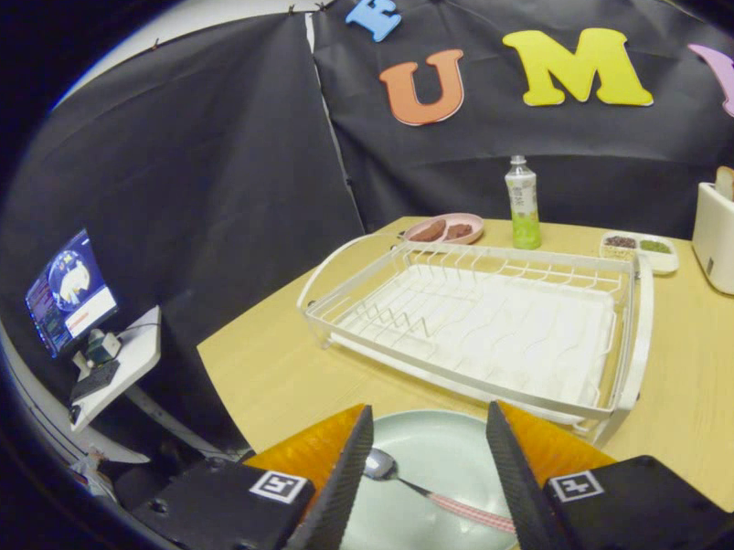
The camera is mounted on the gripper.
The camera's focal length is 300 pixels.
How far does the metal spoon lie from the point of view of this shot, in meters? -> 0.171 m
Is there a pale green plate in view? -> Yes
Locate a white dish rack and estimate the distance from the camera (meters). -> (480, 322), 0.362 m
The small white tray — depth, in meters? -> 0.387 m
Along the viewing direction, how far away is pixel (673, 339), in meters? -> 0.207 m
